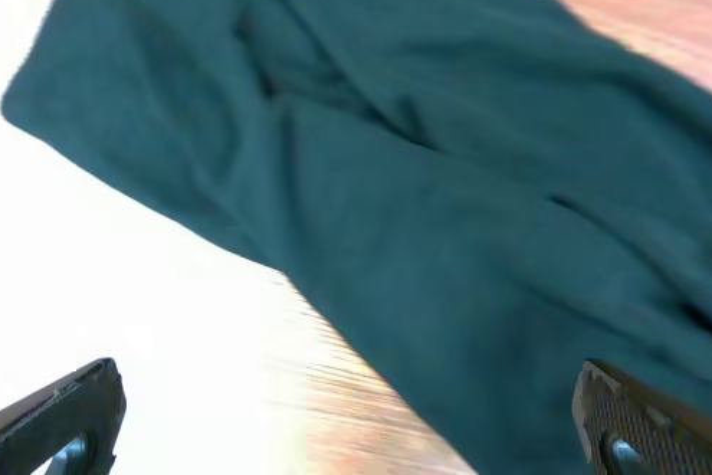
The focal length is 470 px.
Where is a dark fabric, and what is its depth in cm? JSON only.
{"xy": [530, 215], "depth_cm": 26.8}
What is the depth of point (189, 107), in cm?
24.4
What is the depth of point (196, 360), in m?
0.24
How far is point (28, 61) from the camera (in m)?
0.24
